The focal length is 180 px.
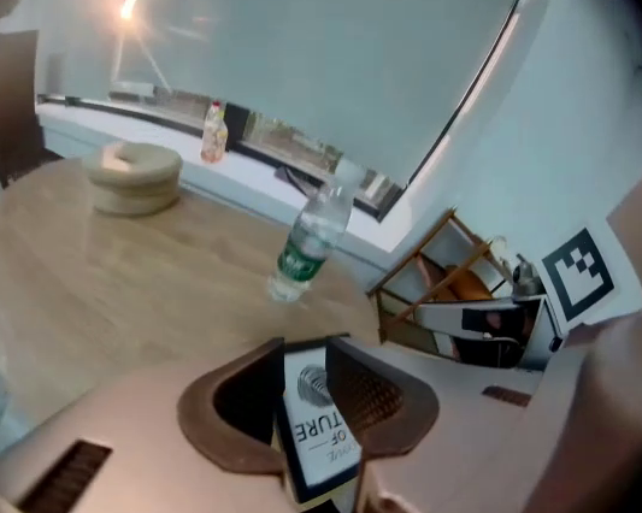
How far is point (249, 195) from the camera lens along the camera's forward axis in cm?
72.0

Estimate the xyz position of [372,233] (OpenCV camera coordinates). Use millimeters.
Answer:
(277, -124, 952)

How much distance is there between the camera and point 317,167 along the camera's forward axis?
3.573 ft

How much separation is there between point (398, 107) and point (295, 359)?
1002mm

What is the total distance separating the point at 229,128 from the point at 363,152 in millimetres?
725

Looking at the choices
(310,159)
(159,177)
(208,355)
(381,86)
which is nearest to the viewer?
(208,355)

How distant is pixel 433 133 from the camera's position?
71.6 cm

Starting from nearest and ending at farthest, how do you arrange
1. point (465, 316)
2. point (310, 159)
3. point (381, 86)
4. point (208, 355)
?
1. point (465, 316)
2. point (208, 355)
3. point (381, 86)
4. point (310, 159)

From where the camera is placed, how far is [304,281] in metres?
0.291

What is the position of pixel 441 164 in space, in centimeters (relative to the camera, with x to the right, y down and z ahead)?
(59.0, -43.8, 74.3)

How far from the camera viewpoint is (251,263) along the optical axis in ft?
1.144

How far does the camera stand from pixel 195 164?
24.80 inches

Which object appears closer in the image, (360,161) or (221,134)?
(221,134)

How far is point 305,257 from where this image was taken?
0.257 m

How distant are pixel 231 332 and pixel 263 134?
1.143 m

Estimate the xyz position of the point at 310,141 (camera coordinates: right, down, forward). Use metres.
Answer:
(-0.058, -0.694, 0.981)

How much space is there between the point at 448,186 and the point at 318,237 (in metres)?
0.774

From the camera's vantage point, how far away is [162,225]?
0.966 feet

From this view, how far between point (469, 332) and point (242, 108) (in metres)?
1.189

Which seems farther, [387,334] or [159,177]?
[387,334]

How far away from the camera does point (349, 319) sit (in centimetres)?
36.5

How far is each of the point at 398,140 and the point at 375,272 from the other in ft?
2.271

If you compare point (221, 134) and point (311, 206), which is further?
point (221, 134)
